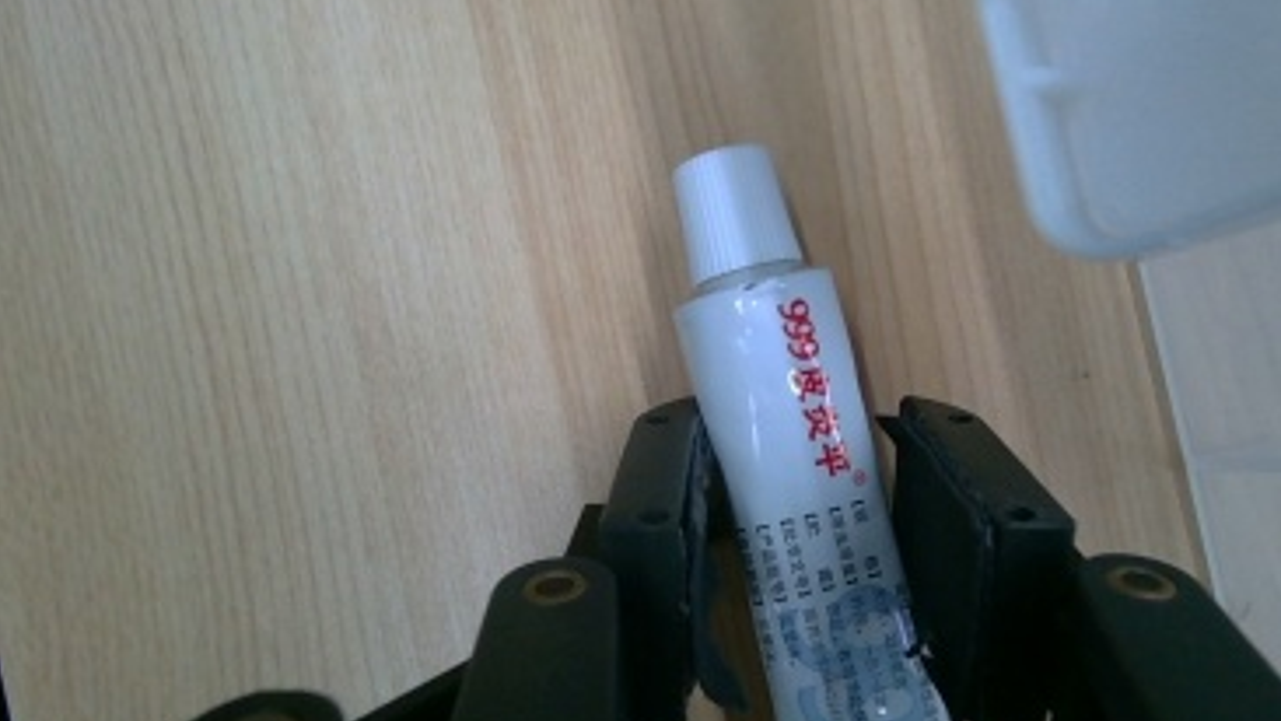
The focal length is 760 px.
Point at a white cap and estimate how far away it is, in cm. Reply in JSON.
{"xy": [736, 208], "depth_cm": 8.7}
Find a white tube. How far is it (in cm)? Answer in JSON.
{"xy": [810, 512], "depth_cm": 8.4}
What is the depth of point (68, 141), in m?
0.11
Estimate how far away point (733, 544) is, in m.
0.09
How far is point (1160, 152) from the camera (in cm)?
11.6
